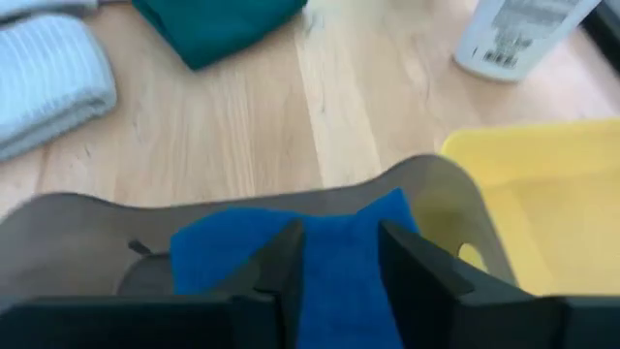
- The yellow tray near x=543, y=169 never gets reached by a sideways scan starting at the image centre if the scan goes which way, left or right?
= left
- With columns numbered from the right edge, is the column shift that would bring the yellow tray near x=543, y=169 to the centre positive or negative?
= positive
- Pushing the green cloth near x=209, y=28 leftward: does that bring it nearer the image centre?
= no
